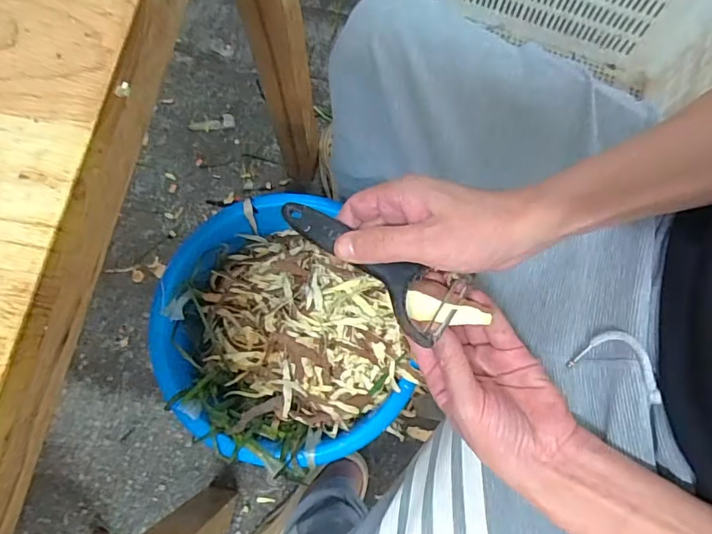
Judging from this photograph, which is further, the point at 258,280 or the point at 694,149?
the point at 258,280

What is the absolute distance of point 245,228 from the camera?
0.693 m

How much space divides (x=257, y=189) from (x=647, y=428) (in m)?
0.827

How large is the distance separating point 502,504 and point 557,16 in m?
1.021

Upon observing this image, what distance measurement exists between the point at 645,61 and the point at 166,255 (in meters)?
1.078

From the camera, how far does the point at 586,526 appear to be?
31.3cm

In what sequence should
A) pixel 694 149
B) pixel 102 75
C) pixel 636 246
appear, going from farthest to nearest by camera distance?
pixel 636 246 → pixel 694 149 → pixel 102 75

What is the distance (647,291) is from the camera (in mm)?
354

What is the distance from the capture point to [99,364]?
0.911 meters

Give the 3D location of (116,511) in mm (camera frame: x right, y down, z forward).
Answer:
(-419, 429, 855)

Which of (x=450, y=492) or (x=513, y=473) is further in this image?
(x=450, y=492)

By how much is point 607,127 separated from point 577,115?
0.026 meters

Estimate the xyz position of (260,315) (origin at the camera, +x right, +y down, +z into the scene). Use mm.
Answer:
(-137, 71, 704)

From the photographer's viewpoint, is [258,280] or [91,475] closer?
[258,280]

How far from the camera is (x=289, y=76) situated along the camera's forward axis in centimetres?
69.2

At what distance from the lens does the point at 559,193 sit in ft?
1.020

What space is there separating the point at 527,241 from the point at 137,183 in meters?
0.905

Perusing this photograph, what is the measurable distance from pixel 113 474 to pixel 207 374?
1.258 ft

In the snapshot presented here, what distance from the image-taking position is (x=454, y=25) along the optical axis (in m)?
0.471

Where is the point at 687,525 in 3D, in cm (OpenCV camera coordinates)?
(20.0, 15.6, 29.4)

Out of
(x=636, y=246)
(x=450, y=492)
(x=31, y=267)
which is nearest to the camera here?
(x=31, y=267)

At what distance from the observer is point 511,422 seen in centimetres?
32.3

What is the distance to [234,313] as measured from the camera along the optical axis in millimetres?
710
